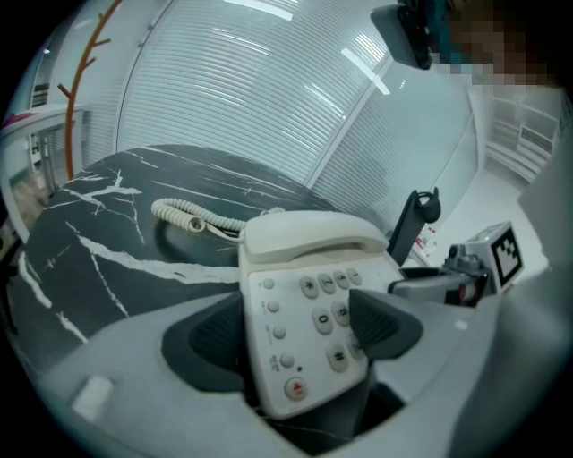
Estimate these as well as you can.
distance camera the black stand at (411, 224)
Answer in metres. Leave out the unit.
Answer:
0.572
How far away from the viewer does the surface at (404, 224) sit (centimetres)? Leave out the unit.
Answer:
54.0
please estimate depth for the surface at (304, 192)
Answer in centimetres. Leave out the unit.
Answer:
53.3
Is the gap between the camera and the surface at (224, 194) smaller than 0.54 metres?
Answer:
yep
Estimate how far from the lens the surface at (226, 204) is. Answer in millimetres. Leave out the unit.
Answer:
210
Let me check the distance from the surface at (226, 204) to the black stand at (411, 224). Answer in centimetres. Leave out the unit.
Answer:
83.4
